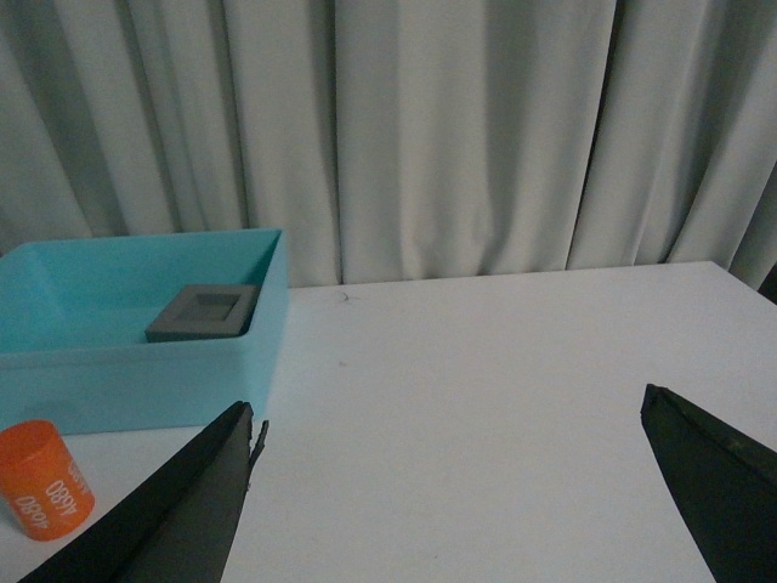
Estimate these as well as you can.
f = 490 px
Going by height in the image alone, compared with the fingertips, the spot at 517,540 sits lower.
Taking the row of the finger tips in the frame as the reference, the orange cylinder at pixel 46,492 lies below it.
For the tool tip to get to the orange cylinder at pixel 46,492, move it 26 centimeters left, 23 centimeters down and 15 centimeters forward.
